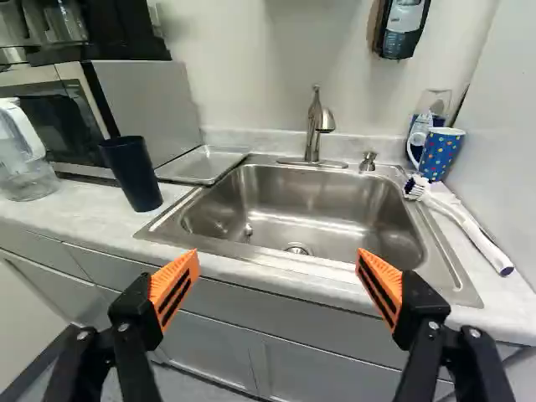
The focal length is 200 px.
> Cutting the photo along a vertical line between the faucet and the black cup, which half, left or right, would the faucet end up in? Answer in JSON.
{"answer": "right"}
> Starting above the faucet, does the gripper need to move left in the image to reach the black cup? Answer in JSON.
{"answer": "yes"}
